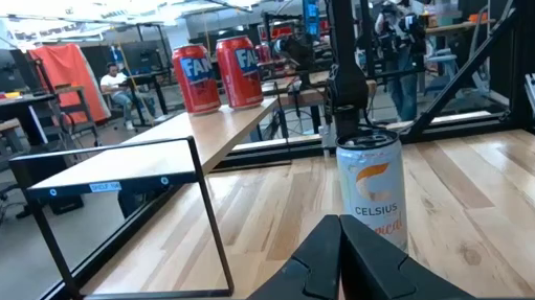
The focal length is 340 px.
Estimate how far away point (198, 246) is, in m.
0.481
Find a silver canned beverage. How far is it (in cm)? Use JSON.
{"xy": [369, 148], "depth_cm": 27.9}
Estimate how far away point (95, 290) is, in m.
0.418
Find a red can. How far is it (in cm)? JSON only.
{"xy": [237, 55], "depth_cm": 57.6}
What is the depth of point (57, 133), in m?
3.782
